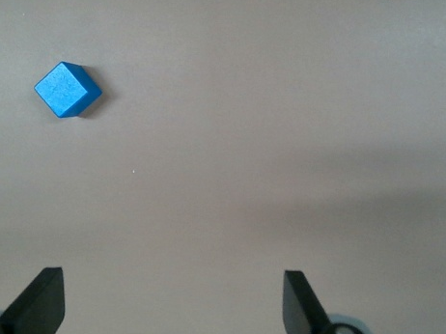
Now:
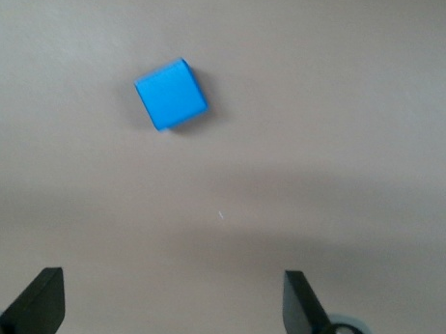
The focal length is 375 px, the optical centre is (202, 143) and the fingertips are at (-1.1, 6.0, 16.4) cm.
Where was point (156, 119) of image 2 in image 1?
[56, 110]
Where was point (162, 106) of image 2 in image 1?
[58, 100]
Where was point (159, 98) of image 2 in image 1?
[53, 94]
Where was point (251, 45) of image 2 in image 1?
[121, 38]
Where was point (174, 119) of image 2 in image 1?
[68, 107]
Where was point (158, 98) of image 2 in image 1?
[53, 94]
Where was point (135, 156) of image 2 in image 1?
[59, 143]
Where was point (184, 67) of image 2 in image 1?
[65, 67]
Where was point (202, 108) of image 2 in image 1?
[87, 95]
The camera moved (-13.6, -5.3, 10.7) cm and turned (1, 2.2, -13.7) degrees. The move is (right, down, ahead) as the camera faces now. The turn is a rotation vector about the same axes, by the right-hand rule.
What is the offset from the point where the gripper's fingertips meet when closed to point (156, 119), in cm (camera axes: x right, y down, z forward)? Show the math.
In image 1: (56, 110)
Lens distortion: small
Without the rotation = (56, 110) rotated by (-1, -2.2, 13.7) degrees = (51, 80)
Parallax in x = 51 - 156 = -105 px
Pixels from centre = 51 - 202 = -151 px
Depth = (focal length * move right - pixels from centre * move ahead) / parallax = (375 * (-13.6) - (-151) * 10.7) / (-105) = (-5100 - (-1615.7)) / (-105) = -3484.3 / (-105) = 33.2 cm
Right of the camera = (x - centre x) * depth / focal length = (156 - 202) * 33.2 / 375 = -4.1 cm
Down from the camera = (y - centre y) * depth / focal length = (119 - 143) * 33.2 / 375 = -2.1 cm
From the fingertips = (right, down, depth) - fingertips = (-4.1, -2.1, 33.2) - (-1.1, 6.0, 16.4) = (-3.0, -8.1, 16.8) cm
Between the fingers? no
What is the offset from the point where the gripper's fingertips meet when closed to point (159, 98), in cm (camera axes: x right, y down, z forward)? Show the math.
In image 1: (53, 94)
Lens distortion: small
Without the rotation = (53, 94) rotated by (-1, -2.2, 13.7) degrees = (52, 64)
Parallax in x = 52 - 159 = -107 px
Pixels from centre = 52 - 202 = -150 px
Depth = (focal length * move right - pixels from centre * move ahead) / parallax = (375 * (-13.6) - (-150) * 10.7) / (-107) = (-5100 - (-1605)) / (-107) = -3495 / (-107) = 32.7 cm
Right of the camera = (x - centre x) * depth / focal length = (159 - 202) * 32.7 / 375 = -3.7 cm
Down from the camera = (y - centre y) * depth / focal length = (98 - 143) * 32.7 / 375 = -3.9 cm
From the fingertips = (right, down, depth) - fingertips = (-3.7, -3.9, 32.7) - (-1.1, 6.0, 16.4) = (-2.6, -9.9, 16.3) cm
Between the fingers? no
